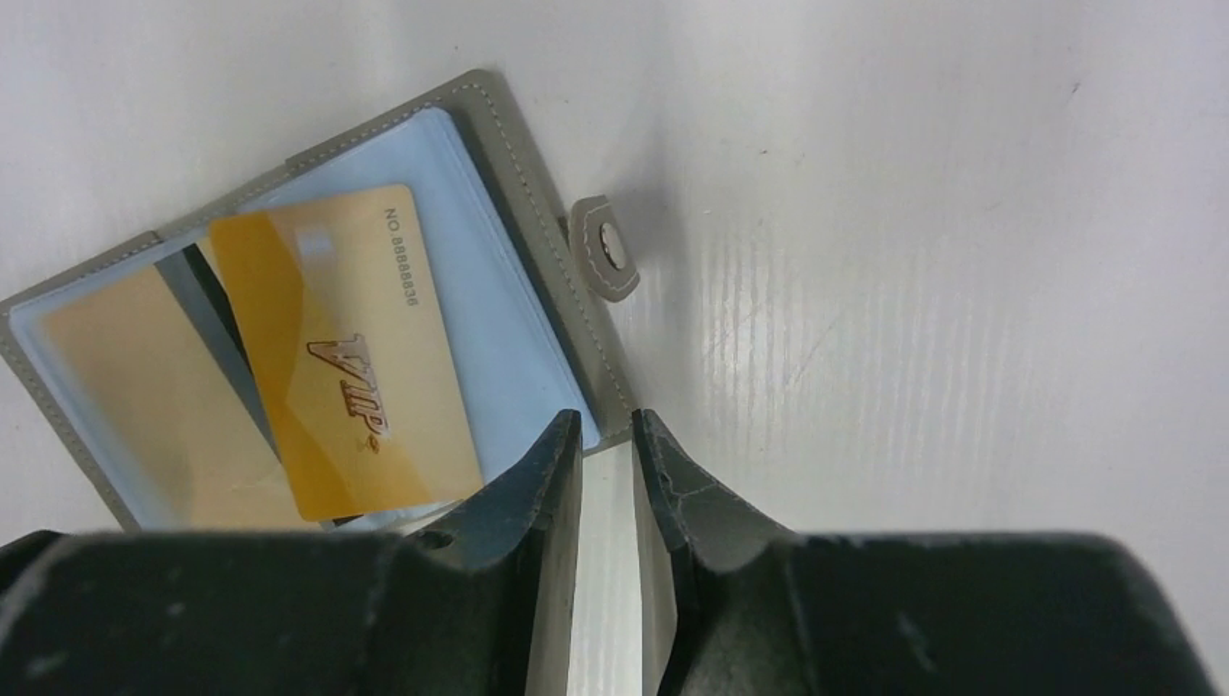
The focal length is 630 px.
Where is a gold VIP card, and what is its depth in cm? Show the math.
Location: (322, 260)
Endpoints: (306, 203), (381, 509)
Size in the image = √((381 − 306)² + (509 − 203)²) = 315 px
Actual size ≈ 8.6 cm
Distance = focal length × actual size ÷ size in the image = 630 × 8.6 ÷ 315 = 17.2 cm
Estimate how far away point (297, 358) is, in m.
0.169
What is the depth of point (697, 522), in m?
0.081
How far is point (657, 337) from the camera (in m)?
0.175
